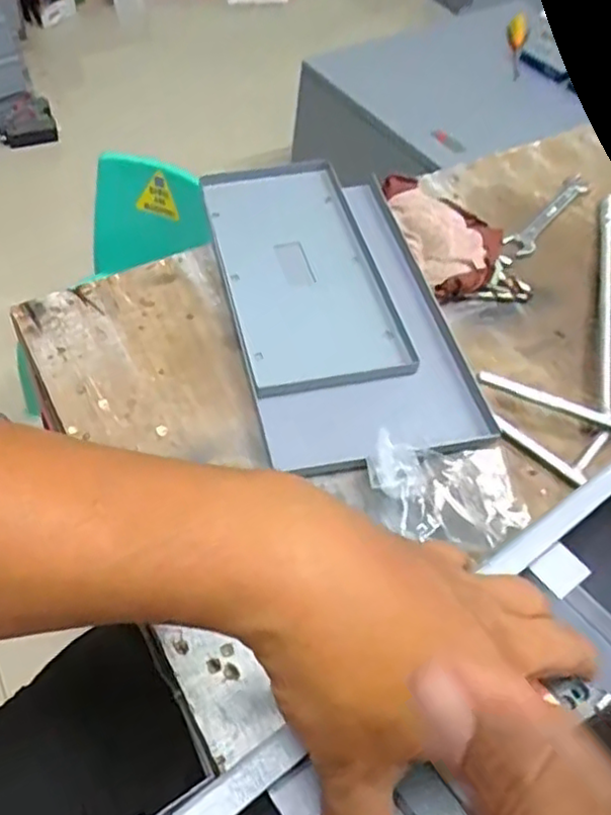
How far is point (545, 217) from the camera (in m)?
0.624
